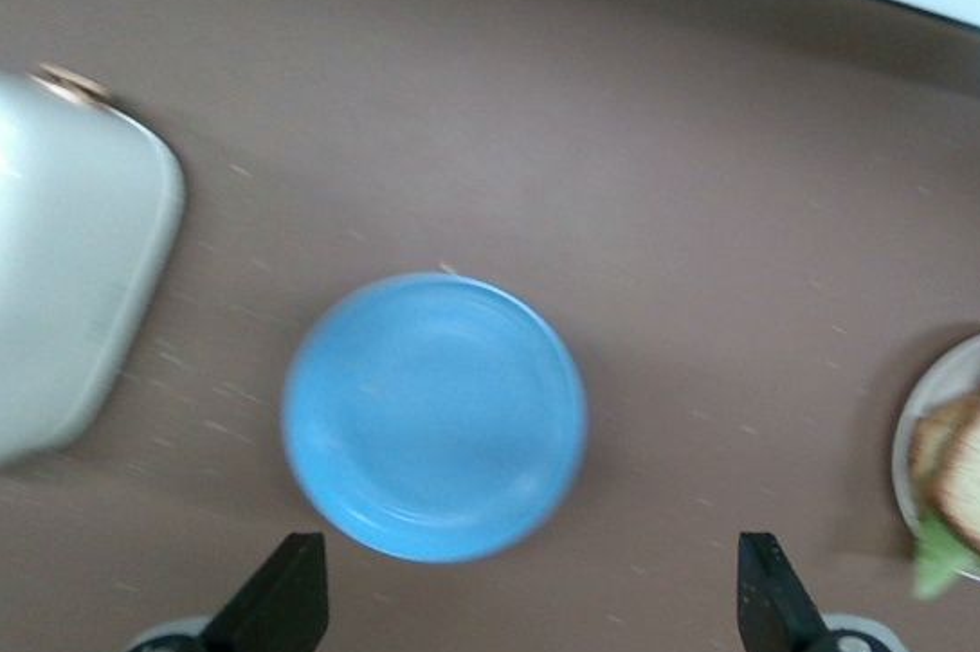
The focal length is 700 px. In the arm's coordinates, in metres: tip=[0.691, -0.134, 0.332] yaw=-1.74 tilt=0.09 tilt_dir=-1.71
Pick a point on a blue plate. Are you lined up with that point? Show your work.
Blue plate: at (433, 416)
Spot straight below the gripper: (520, 334)
Offset right in the picture ≈ -0.062 m
Offset up in the picture ≈ -0.057 m
Picture right, in the arm's axes = (cos(yaw), sin(yaw)) = (cos(-1.74), sin(-1.74)) = (-0.168, -0.986)
Picture up, in the arm's axes = (-sin(yaw), cos(yaw)) = (0.986, -0.168)
Move = offset right * picture right + offset up * picture up = -0.062 * (-0.168, -0.986) + (-0.057) * (0.986, -0.168) = (-0.046, 0.071) m
Goal = tip + move = (0.691, -0.134) + (-0.046, 0.071) = (0.645, -0.063) m
Distance to move = sqrt((-0.046)^2 + 0.071^2) = 0.085 m
Lined up (within 0.02 m)? 0.085 >= 0.02, so no
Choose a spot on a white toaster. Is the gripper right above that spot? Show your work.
White toaster: at (69, 296)
Spot straight below the gripper: (520, 334)
Offset right in the picture ≈ -0.247 m
Offset up in the picture ≈ 0.041 m
Picture right, in the arm's axes = (cos(yaw), sin(yaw)) = (cos(-1.74), sin(-1.74)) = (-0.168, -0.986)
Picture up, in the arm's axes = (-sin(yaw), cos(yaw)) = (0.986, -0.168)
Move = offset right * picture right + offset up * picture up = -0.247 * (-0.168, -0.986) + 0.041 * (0.986, -0.168) = (0.082, 0.237) m
Goal = tip + move = (0.691, -0.134) + (0.082, 0.237) = (0.773, 0.103) m
Distance to move = sqrt(0.082^2 + 0.237^2) = 0.251 m
Lined up (within 0.02 m)? 0.251 >= 0.02, so no
